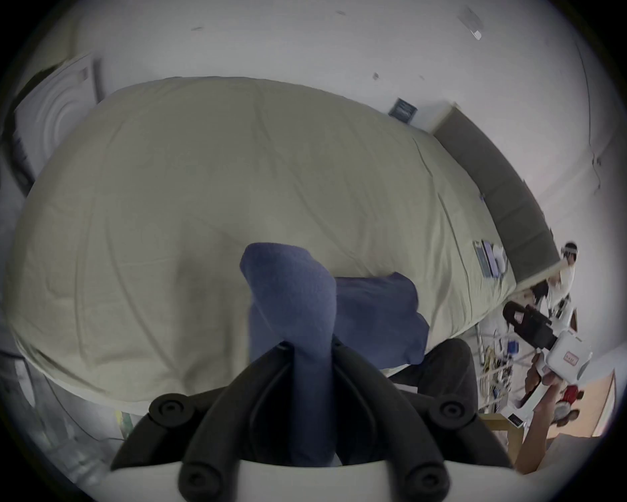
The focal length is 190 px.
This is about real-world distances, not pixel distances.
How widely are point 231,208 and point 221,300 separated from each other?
0.498ft

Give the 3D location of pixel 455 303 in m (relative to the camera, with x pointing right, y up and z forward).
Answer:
(0.357, -0.131, 0.380)

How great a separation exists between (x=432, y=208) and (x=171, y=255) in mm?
662

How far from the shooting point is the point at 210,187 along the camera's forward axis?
0.969 feet

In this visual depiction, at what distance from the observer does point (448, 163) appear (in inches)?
30.69

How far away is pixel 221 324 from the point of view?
21.7 cm

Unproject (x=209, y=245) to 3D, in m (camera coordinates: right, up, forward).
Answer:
(-0.155, 0.007, 0.255)

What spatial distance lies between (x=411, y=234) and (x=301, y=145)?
13.61 inches

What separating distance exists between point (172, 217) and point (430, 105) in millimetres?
1623

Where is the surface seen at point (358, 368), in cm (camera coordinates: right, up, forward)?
(1.9, -5.1, 7.0)

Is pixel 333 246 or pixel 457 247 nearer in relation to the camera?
pixel 333 246

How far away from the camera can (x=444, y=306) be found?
1.187 feet

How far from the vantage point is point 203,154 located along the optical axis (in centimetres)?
32.1

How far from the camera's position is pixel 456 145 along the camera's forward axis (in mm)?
814

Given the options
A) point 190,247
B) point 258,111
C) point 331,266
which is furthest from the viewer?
point 258,111

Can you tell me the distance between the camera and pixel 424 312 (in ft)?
1.099

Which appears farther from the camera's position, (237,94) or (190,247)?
(237,94)

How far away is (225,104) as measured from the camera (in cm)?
43.5

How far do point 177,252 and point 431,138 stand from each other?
1.371m

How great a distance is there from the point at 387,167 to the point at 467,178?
671 mm

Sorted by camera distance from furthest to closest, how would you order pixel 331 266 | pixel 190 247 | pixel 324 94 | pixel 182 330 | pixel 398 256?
pixel 324 94
pixel 398 256
pixel 331 266
pixel 190 247
pixel 182 330

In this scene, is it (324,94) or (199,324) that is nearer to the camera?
(199,324)

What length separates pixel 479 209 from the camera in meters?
0.681
